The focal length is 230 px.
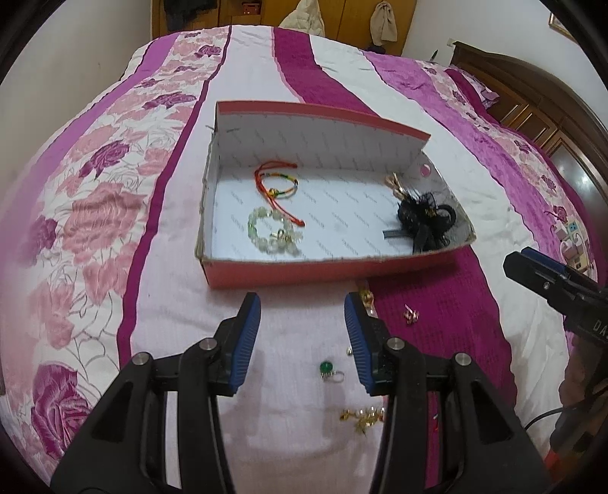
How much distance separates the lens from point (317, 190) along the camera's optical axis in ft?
0.856

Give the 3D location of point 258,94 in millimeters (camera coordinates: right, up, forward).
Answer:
(-88, 313, 420)

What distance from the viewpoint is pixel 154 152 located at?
0.815 ft

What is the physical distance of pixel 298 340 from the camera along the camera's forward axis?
0.163 meters

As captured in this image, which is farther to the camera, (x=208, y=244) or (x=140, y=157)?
(x=140, y=157)

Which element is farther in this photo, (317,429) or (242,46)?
(242,46)

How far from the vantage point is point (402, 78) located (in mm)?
818

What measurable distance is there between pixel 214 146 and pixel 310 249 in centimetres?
14.3

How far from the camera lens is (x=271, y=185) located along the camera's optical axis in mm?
252

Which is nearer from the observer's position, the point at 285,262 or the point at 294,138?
the point at 285,262

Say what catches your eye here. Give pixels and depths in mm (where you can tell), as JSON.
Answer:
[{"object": "green stone ring", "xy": [327, 369]}, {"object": "gold clip", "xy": [395, 184], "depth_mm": 288}, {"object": "bedspread", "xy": [125, 213], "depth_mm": 200}, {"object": "pale green bead bracelet", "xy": [271, 230]}, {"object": "shallow red box", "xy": [288, 272], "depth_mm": 161}, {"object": "small gold earring", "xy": [410, 315], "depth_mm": 185}]

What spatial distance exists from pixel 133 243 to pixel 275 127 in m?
0.190

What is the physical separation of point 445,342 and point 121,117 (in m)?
0.628

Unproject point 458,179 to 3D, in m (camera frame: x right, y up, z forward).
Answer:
(0.292, 0.116, 0.348)

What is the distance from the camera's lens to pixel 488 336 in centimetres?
18.0

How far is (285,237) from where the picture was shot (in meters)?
0.213

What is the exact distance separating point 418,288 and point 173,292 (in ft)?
0.734

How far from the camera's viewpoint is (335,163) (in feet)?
0.953
